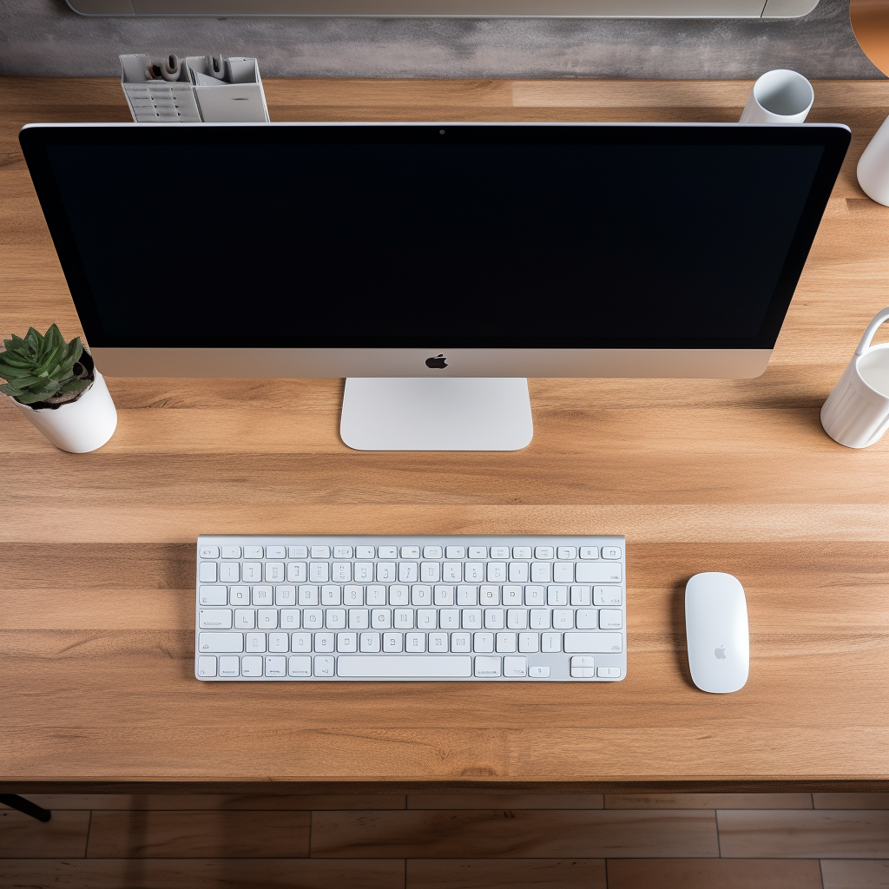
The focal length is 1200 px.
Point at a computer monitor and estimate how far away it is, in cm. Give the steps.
Location: (431, 254)
Edges: (64, 254), (805, 254)
Apparent size = 805 - 64 = 741 px
Actual size ≈ 51.8 cm
Depth = focal length * actual size / apparent size = 1200 * 51.8 / 741 = 83.9 cm
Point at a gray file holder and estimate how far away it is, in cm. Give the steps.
Location: (194, 93)
Edges: (123, 88), (264, 96)
Apparent size = sqrt((264 - 123)^2 + (96 - 88)^2) = 141 px
Actual size ≈ 11.5 cm
Depth = focal length * actual size / apparent size = 1200 * 11.5 / 141 = 97.9 cm
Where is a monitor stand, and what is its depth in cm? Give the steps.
Location: (436, 414)
Edges: (343, 412), (530, 414)
Apparent size = sqrt((530 - 343)^2 + (414 - 412)^2) = 187 px
Actual size ≈ 15.0 cm
Depth = focal length * actual size / apparent size = 1200 * 15.0 / 187 = 96.3 cm
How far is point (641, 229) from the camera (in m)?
0.83
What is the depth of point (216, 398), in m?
0.98
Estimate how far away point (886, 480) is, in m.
0.94
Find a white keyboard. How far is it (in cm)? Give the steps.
Location: (411, 609)
Edges: (198, 609), (625, 609)
Apparent size = 625 - 198 = 427 px
Actual size ≈ 31.3 cm
Depth = focal length * actual size / apparent size = 1200 * 31.3 / 427 = 88.0 cm
